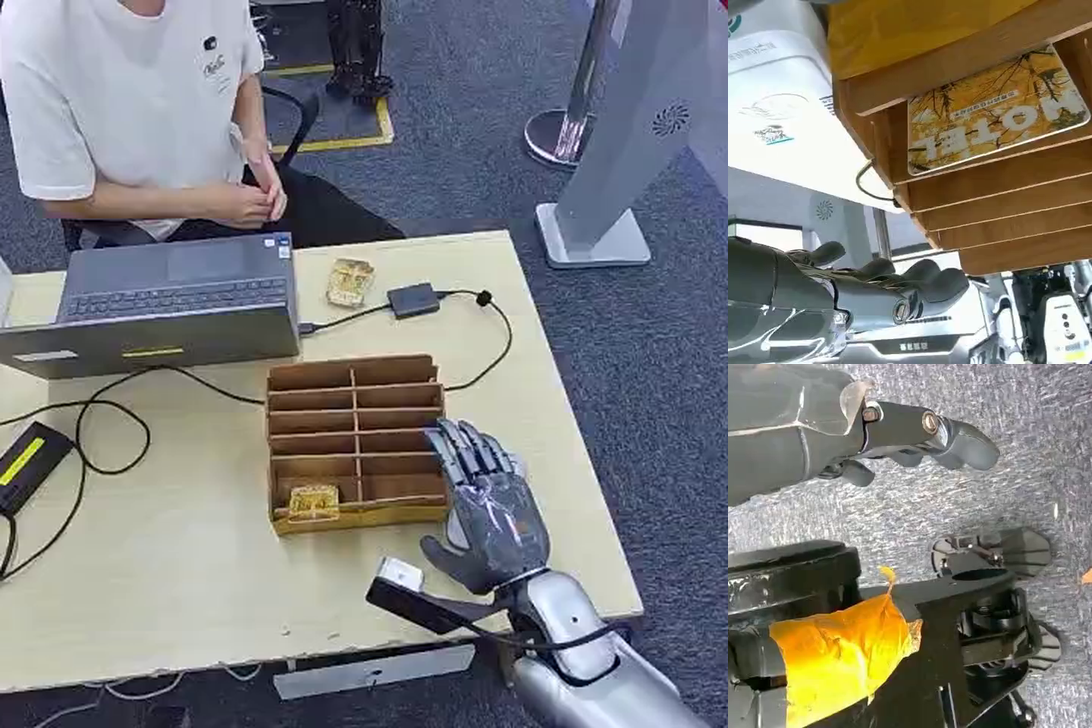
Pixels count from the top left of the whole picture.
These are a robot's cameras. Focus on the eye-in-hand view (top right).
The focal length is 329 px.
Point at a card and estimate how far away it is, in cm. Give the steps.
Pixel: (996, 109)
Opposite edges: (908, 135), (1073, 82)
Size in pixels = sqrt((1073 - 908)^2 + (135 - 82)^2) = 173 px
Actual size ≈ 5.4 cm
Depth = focal length * actual size / size in pixels = 329 * 5.4 / 173 = 10.3 cm
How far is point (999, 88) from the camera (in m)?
0.11
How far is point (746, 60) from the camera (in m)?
0.15
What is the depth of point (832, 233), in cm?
147.7
